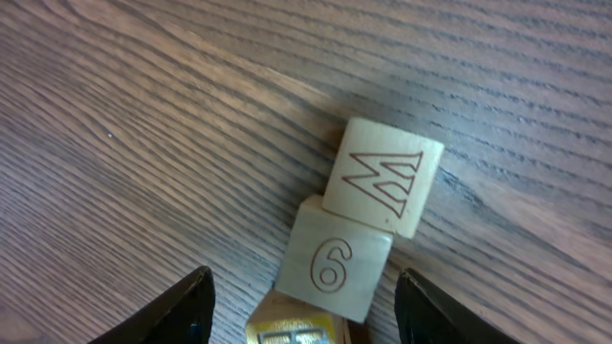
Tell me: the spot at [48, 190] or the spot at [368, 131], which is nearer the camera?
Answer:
the spot at [368, 131]
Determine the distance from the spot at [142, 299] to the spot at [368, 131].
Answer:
5.0 inches
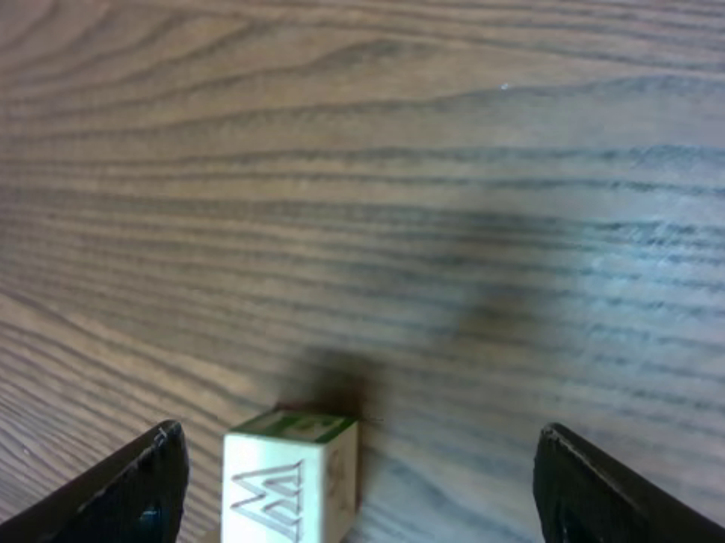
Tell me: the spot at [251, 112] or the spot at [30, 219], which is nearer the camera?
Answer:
the spot at [251, 112]
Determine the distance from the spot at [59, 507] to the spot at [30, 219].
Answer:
6.8 inches
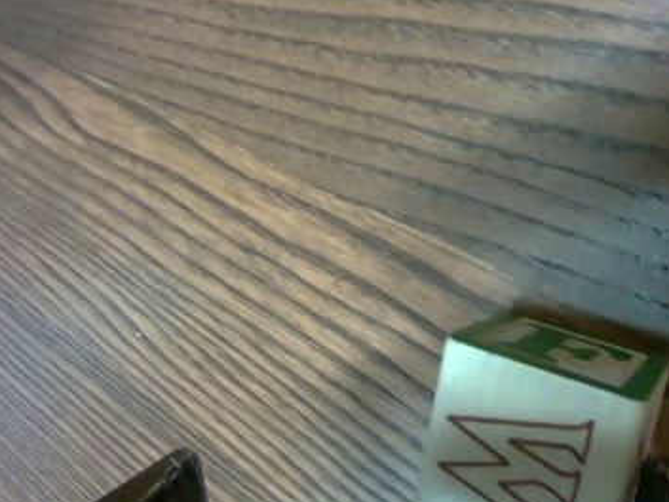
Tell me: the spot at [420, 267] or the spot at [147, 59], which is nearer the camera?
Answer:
the spot at [420, 267]
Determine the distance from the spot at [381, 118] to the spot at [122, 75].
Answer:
3.2 inches
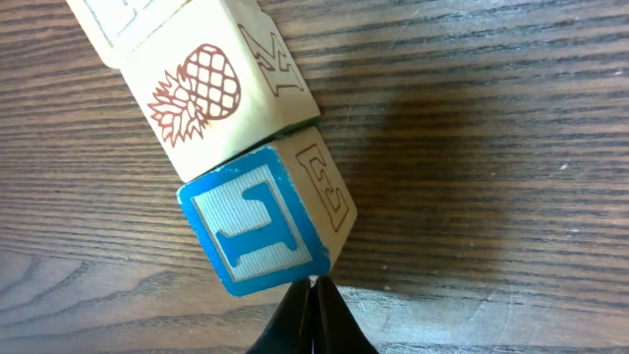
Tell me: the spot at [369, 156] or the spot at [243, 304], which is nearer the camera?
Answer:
the spot at [369, 156]
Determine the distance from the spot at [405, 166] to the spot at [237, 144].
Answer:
1.8 inches
